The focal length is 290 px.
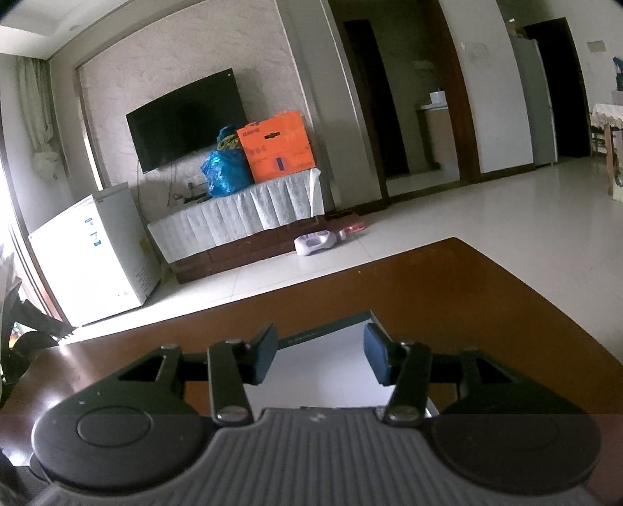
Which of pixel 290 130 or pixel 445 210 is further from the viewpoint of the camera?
pixel 445 210

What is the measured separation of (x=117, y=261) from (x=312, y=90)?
1.936 m

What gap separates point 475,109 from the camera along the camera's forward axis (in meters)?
2.243

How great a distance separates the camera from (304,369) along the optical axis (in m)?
0.340

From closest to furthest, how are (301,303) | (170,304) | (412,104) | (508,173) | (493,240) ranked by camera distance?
1. (301,303)
2. (493,240)
3. (170,304)
4. (508,173)
5. (412,104)

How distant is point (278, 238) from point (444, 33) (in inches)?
97.74

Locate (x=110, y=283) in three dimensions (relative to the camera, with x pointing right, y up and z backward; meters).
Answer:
(-1.507, -0.191, -1.752)

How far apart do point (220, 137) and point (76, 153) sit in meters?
1.563

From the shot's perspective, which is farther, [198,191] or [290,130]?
[198,191]

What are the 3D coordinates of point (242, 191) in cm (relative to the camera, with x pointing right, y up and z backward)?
(-48.6, 44.1, -185.6)

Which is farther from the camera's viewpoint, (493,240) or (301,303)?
(493,240)

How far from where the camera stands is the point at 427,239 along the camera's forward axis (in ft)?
5.683

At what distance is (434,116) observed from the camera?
304.4cm

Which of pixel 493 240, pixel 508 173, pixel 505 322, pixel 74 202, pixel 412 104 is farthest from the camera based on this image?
pixel 412 104

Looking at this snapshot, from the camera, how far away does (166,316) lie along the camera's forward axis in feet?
5.468

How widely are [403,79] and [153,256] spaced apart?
11.724ft

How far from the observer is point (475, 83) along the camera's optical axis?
7.011 ft

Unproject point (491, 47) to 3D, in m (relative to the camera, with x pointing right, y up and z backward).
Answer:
(1.793, 2.149, -1.972)

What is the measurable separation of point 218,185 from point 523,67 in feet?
11.248

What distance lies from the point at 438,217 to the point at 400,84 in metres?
2.323

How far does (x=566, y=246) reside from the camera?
119.4 cm

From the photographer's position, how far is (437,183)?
2.785 m

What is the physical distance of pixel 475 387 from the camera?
0.062 m
